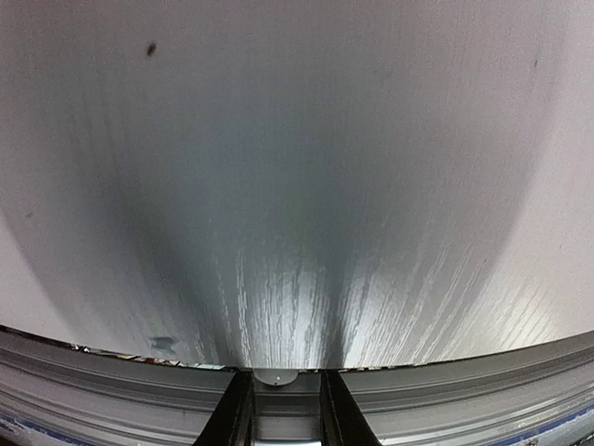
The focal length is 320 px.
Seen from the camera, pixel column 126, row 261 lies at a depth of 59mm.
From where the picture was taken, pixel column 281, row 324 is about 70mm away.
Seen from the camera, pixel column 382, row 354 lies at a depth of 79mm.
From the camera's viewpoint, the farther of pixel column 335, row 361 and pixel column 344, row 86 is pixel column 335, row 361.
